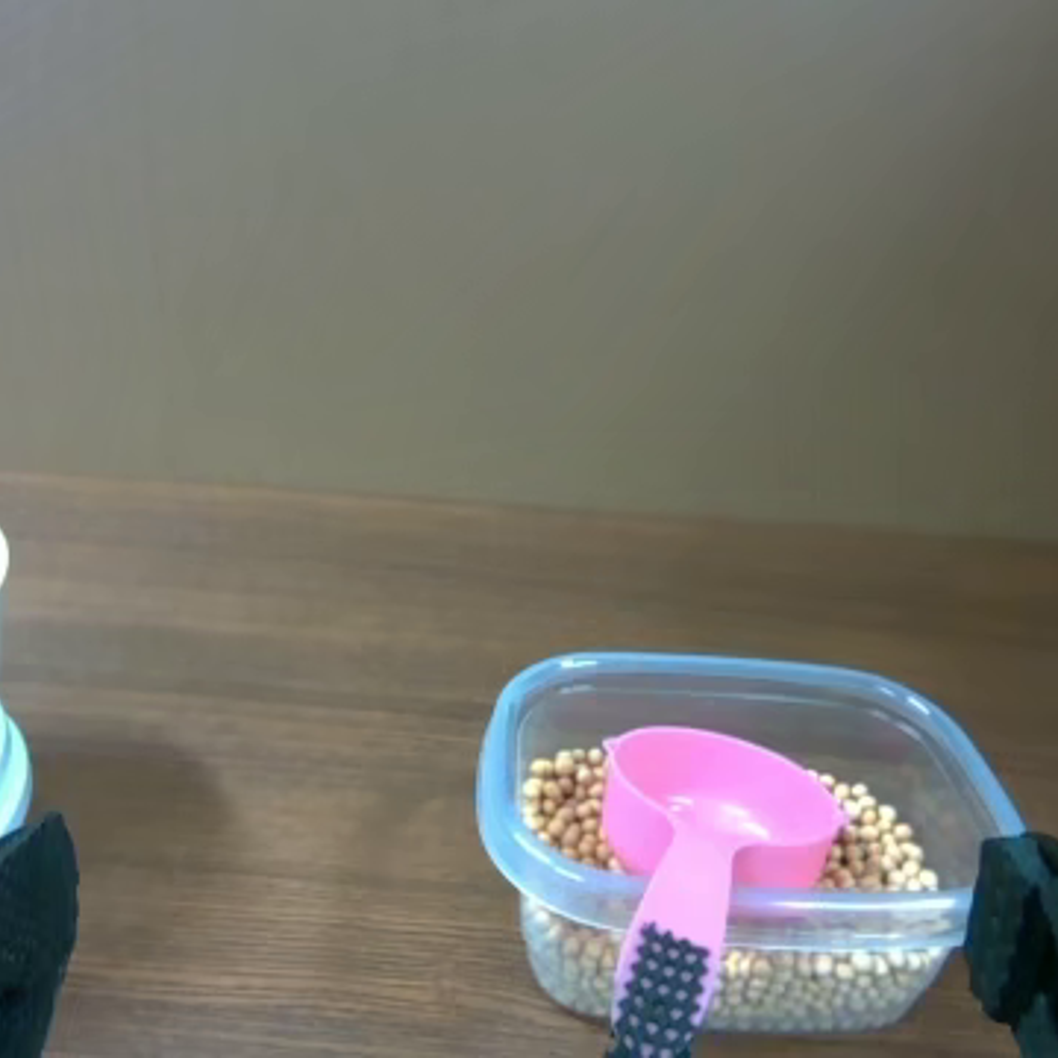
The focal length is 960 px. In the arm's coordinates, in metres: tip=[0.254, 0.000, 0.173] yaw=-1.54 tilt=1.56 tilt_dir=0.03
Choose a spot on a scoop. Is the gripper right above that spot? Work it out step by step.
Scoop: at (683, 780)
Spot straight below the gripper: below the image
Gap right in the image ≈ 0.060 m
Gap up in the image ≈ 0.185 m
Image right, in the arm's axes = (cos(yaw), sin(yaw)) = (cos(-1.54), sin(-1.54)) = (0.031, -1.000)
Image up, in the arm's axes = (-sin(yaw), cos(yaw)) = (1.000, 0.031)
Move = gap right × image right + gap up × image up = 0.060 × (0.031, -1.000) + 0.185 × (1.000, 0.031) = (0.187, -0.054) m
New position = tip + move = (0.254, 0.000) + (0.187, -0.054) = (0.441, -0.054) m
Length of the move = √(0.187² + (-0.054)²) = 0.195 m
Lined up (within 0.02 m)? 0.195 ≥ 0.02, so no
